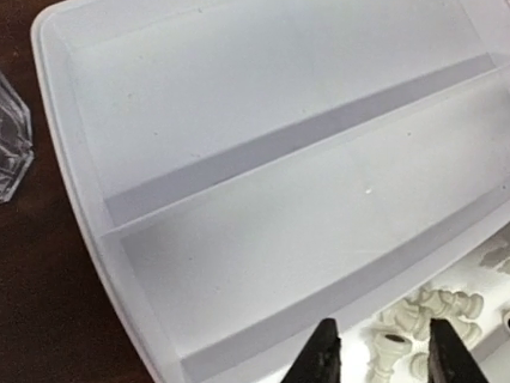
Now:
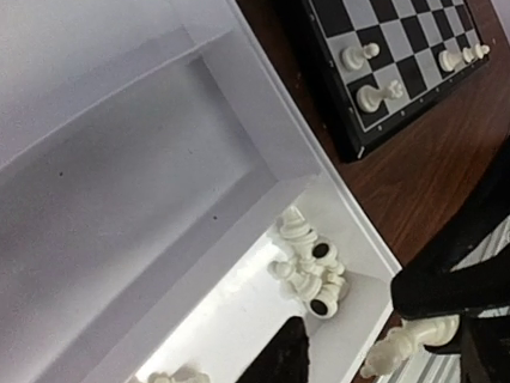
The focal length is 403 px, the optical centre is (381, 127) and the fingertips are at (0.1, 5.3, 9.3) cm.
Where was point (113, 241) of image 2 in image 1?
[435, 187]
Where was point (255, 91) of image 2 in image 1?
out of view
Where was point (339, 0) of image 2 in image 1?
out of view
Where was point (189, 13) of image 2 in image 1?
[493, 44]
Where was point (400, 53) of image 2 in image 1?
out of view
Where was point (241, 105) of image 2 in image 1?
out of view
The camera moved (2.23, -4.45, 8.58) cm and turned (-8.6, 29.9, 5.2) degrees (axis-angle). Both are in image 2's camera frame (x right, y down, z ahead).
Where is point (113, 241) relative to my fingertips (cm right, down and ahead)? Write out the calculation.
Same point in image 1: (435, 187)
Lens distortion: too large to triangulate
Estimated depth ≈ 13.7 cm
Right of the camera ≈ -11.1 cm
Down from the camera ≈ 4.7 cm
From the fingertips = (right, down, depth) − fingertips = (-11.1, 4.7, 13.7) − (0.1, 5.3, 9.3) = (-11.2, -0.6, 4.4) cm
Would the fingertips close on that exact spot? no
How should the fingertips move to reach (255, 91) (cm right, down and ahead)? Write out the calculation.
Same point in image 1: out of view, so can't triangulate
Estimated depth ≈ 18.6 cm
Right of the camera ≈ -6.0 cm
Down from the camera ≈ -1.7 cm
From the fingertips = (right, down, depth) − fingertips = (-6.0, -1.7, 18.6) − (0.1, 5.3, 9.3) = (-6.1, -7.0, 9.3) cm
Would the fingertips close on that exact spot? no
